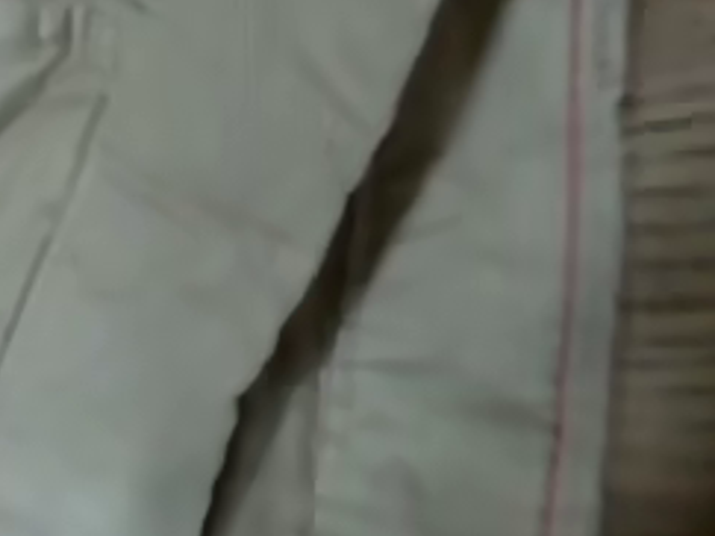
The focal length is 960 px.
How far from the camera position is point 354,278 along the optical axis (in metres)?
0.148

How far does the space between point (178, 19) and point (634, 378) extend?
0.092 metres

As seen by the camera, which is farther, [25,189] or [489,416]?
[25,189]

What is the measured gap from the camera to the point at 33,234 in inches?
6.49

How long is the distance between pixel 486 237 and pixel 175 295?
0.051 metres

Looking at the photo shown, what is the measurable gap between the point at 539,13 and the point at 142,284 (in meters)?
0.075

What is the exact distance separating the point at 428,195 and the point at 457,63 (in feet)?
0.066

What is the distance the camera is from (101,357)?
0.157 meters

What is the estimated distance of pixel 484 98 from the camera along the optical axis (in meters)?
0.142

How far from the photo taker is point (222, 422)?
14.9 centimetres

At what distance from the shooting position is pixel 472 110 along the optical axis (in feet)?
0.467

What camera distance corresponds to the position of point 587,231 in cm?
13.7

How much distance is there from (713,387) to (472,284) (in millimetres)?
36

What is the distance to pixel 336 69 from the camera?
0.146 m

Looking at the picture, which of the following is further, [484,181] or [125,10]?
[125,10]

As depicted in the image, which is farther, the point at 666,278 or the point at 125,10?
the point at 125,10

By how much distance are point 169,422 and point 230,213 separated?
35 mm

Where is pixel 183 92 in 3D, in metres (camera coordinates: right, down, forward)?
(-0.029, -0.029, 0.157)

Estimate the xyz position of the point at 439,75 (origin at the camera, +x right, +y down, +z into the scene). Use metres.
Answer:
(0.012, -0.029, 0.144)

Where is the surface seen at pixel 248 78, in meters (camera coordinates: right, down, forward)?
(-0.018, -0.031, 0.153)

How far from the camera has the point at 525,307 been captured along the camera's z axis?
13.9cm
